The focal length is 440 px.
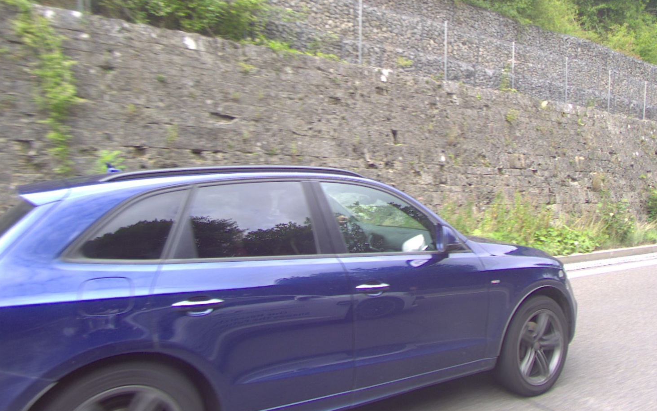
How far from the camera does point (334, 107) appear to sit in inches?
329

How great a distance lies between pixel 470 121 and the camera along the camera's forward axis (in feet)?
33.0

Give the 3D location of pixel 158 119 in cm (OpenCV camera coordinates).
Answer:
(-254, -124, 674)

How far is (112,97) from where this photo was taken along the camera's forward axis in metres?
6.53

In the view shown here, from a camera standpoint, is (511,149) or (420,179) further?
(511,149)

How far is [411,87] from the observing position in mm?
9331

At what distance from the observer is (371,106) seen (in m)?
8.74

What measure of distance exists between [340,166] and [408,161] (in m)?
1.64

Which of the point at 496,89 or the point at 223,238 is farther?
the point at 496,89

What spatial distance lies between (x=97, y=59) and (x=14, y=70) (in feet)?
3.30

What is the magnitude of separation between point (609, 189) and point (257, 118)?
1065 cm

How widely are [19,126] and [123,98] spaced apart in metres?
1.31

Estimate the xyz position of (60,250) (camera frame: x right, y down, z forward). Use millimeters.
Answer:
(-1309, 208, 2259)

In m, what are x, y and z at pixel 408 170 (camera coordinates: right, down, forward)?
(1.62, -0.69, 8.83)

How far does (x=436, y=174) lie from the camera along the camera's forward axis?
9.17 metres

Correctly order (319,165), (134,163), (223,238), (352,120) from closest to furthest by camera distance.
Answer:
1. (223,238)
2. (134,163)
3. (319,165)
4. (352,120)

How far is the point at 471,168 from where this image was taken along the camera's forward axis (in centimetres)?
971

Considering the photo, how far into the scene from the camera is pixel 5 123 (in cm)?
587

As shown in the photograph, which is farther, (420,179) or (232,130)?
(420,179)

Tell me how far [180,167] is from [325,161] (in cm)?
247

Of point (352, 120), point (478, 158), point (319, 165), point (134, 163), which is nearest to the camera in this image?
point (134, 163)

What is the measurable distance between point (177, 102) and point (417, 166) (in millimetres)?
4694

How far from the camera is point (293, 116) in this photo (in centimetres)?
786
